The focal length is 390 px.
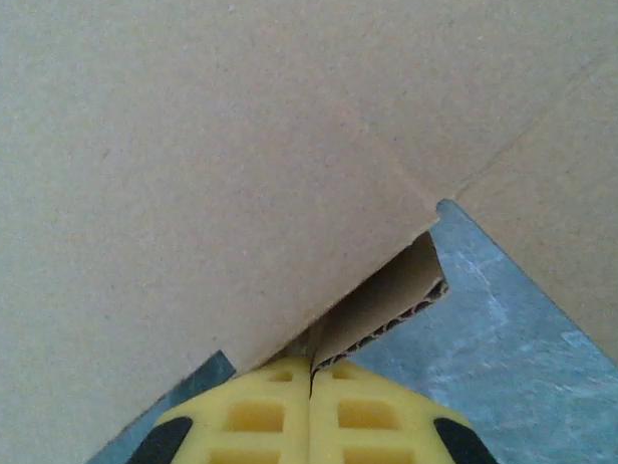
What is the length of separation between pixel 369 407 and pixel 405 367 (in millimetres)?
90

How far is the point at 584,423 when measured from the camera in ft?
0.495

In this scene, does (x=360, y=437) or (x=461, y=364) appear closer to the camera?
(x=360, y=437)

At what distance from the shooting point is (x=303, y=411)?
0.066 meters

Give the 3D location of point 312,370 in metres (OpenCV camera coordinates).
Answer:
(0.001, 0.029, 0.082)

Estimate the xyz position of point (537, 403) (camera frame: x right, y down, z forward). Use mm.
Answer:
(89, 67, 152)

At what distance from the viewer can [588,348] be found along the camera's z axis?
14.6 cm

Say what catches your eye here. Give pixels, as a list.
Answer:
- paper box (188, 139)

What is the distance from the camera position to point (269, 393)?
7.3 cm

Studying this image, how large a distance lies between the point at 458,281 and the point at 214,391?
0.104 metres

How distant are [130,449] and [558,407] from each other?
18.1cm

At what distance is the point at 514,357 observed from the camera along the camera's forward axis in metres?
0.149

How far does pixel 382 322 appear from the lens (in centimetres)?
7.3

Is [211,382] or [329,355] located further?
[211,382]

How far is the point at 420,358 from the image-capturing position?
15.4 centimetres

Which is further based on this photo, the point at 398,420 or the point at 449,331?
the point at 449,331

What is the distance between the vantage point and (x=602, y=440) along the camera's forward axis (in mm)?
151
